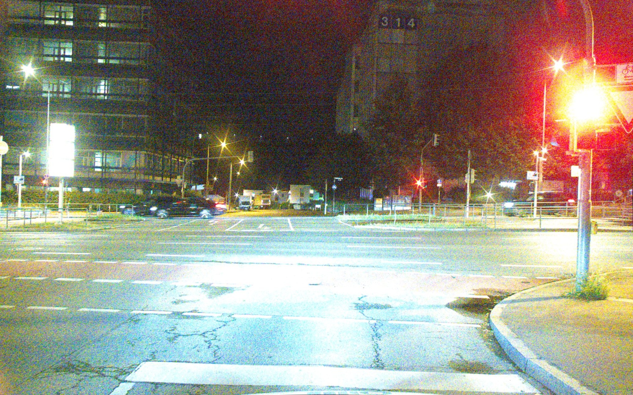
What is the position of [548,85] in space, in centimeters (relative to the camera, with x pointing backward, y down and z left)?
(-4992, -978, -2125)

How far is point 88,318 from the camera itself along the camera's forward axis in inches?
261

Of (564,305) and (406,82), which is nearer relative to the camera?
(564,305)

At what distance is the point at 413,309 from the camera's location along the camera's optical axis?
769 cm

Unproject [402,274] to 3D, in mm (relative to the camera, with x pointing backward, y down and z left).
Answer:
(-11211, 1606, -1692)

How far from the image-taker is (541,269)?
41.3 feet

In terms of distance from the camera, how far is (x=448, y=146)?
5302cm

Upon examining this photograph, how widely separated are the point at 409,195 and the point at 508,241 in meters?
45.0

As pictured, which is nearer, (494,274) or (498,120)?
(494,274)

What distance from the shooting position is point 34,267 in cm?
1104

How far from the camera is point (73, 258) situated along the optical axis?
12776 mm

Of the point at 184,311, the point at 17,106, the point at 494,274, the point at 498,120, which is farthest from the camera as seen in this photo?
the point at 17,106

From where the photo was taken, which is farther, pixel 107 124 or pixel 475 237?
pixel 107 124

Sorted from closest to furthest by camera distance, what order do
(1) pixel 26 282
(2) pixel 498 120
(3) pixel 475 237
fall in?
(1) pixel 26 282, (3) pixel 475 237, (2) pixel 498 120

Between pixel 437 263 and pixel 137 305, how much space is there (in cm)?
792

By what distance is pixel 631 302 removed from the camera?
810 centimetres

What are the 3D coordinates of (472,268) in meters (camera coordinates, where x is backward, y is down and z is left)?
(-12.50, 1.66, -3.55)

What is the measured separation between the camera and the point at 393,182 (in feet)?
168

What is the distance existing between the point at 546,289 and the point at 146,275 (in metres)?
7.34

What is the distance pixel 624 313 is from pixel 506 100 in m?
46.7

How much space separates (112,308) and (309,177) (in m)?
69.8

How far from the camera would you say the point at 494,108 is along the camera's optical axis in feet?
176

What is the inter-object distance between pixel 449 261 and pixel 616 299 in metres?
5.23
